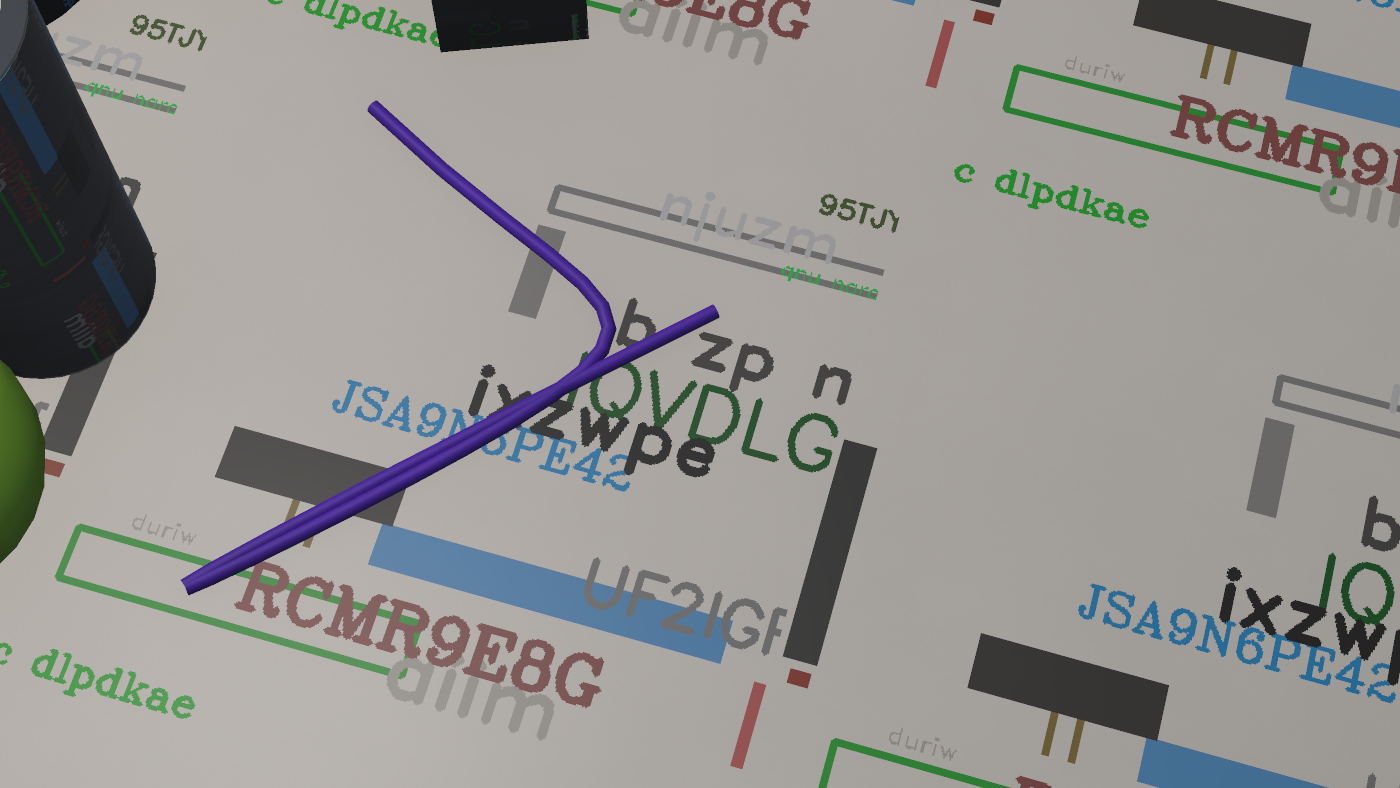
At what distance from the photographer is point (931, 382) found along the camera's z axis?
0.58m

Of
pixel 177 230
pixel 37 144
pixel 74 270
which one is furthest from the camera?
pixel 177 230

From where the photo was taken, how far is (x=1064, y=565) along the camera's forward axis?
55.8cm

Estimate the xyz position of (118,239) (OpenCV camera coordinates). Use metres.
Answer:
(-0.138, -0.037, 0.543)

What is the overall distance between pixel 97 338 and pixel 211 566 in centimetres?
6.3

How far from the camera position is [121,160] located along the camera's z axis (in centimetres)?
59.8

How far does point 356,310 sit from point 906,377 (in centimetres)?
14.1

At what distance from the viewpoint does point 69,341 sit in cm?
55.4

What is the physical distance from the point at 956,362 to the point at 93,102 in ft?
0.78

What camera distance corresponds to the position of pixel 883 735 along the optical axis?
54.2 cm

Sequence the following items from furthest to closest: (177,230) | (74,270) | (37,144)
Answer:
(177,230) > (74,270) > (37,144)

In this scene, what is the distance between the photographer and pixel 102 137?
1.969ft

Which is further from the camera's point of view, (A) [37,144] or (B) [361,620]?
(B) [361,620]

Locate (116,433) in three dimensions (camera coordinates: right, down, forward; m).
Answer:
(-0.145, 0.010, 0.568)

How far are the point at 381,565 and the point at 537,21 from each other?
0.15m

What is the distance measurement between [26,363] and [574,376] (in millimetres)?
134

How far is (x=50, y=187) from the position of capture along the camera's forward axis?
0.50 m

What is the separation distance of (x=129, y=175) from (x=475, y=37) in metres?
0.10

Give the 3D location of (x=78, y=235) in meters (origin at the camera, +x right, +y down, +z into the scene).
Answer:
(-0.142, -0.036, 0.522)

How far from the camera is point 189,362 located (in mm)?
576

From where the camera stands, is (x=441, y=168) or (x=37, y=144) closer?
(x=37, y=144)

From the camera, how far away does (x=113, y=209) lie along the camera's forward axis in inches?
21.11

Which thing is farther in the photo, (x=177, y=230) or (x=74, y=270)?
(x=177, y=230)
